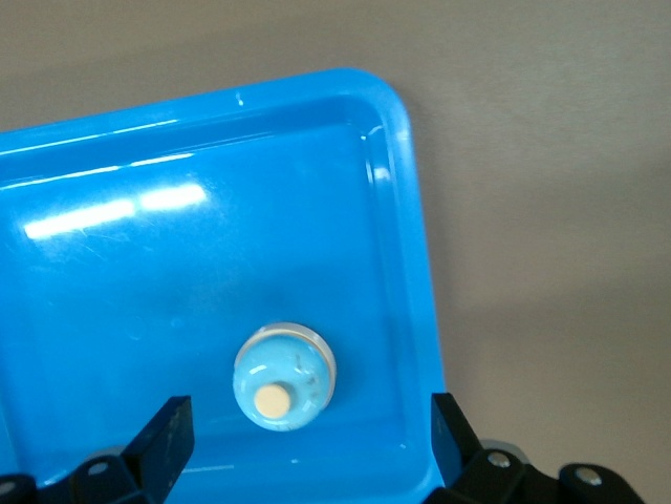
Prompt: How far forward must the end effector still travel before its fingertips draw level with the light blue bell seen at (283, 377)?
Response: roughly 6.3 centimeters

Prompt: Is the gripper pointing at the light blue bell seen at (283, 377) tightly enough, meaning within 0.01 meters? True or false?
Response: false

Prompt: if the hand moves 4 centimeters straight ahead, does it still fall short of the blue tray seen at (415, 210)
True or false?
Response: true

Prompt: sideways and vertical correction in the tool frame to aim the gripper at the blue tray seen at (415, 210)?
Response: 5.3 centimeters right, 7.6 centimeters up

